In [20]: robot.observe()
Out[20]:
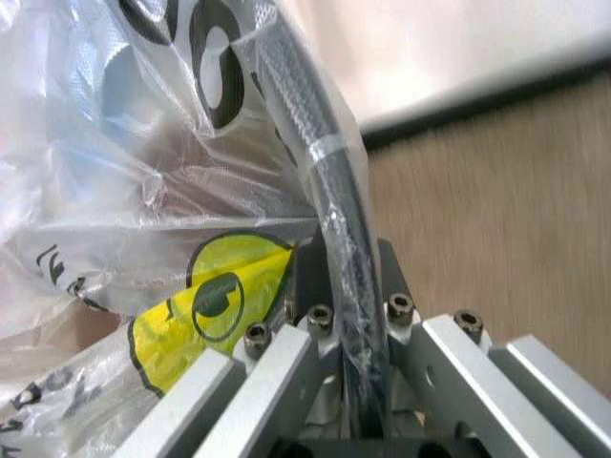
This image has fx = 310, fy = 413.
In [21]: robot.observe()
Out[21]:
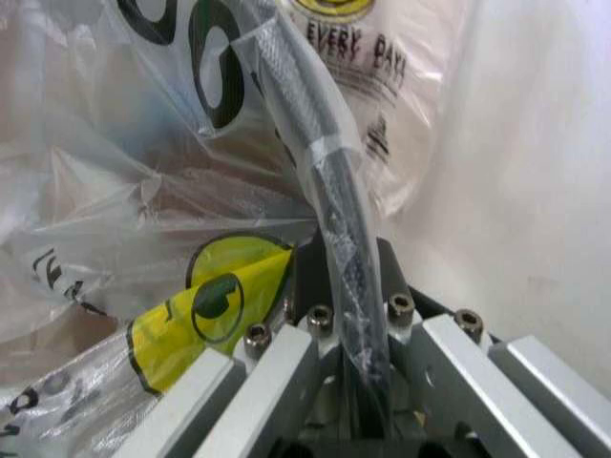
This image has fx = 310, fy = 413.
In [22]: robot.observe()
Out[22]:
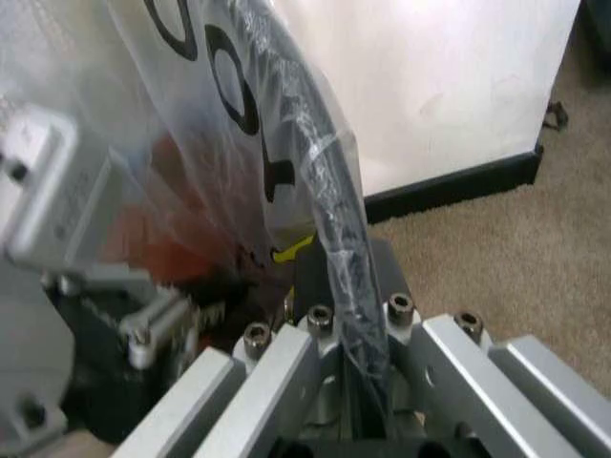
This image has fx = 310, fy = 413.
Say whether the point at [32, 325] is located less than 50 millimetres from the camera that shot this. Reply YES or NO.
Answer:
NO
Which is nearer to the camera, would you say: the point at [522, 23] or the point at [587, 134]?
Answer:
the point at [522, 23]
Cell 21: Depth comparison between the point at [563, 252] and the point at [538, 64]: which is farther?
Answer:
the point at [563, 252]
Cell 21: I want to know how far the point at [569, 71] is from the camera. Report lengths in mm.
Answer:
approximately 287 millimetres
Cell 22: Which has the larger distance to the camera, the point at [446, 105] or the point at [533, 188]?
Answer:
the point at [533, 188]
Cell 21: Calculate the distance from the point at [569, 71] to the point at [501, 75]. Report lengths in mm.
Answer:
approximately 54 millimetres
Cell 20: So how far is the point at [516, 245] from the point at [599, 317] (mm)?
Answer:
approximately 94 millimetres
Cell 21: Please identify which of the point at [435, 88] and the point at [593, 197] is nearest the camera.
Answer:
the point at [435, 88]
